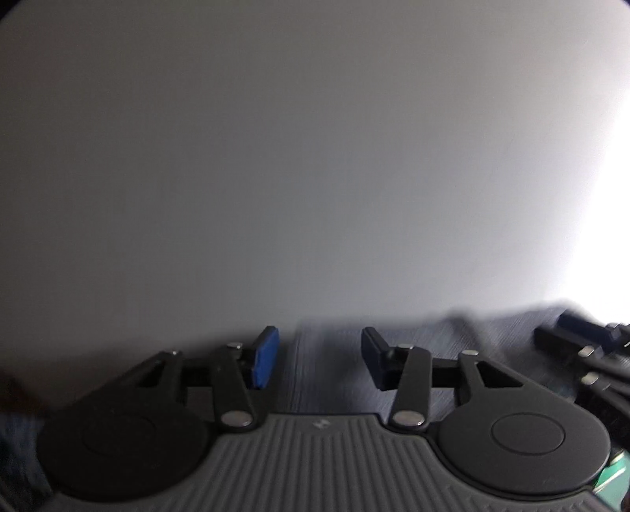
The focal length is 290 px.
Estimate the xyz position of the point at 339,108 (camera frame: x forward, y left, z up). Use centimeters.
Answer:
(17.6, -1.0, 10.3)

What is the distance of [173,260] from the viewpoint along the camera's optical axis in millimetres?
200

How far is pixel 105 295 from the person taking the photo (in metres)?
0.204

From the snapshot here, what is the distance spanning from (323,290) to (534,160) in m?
0.222

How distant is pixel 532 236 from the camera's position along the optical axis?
0.234m

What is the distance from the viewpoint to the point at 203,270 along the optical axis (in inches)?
8.14

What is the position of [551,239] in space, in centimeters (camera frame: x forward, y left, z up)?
(23.7, -23.4, 2.6)

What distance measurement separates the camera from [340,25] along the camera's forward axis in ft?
0.497

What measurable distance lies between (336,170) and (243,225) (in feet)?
0.245

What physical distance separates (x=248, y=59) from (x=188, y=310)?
19.3cm

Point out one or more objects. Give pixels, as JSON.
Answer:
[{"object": "grey knitted sweater", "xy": [327, 378]}]

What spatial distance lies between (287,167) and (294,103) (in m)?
0.044

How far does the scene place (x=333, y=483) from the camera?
4.3 centimetres

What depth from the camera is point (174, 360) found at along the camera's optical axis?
85mm

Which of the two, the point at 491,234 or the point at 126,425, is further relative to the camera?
the point at 491,234

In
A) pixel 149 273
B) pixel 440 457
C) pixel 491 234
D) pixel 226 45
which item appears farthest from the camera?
pixel 491 234

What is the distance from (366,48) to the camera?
161 mm

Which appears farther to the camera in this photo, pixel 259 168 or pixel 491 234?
pixel 491 234
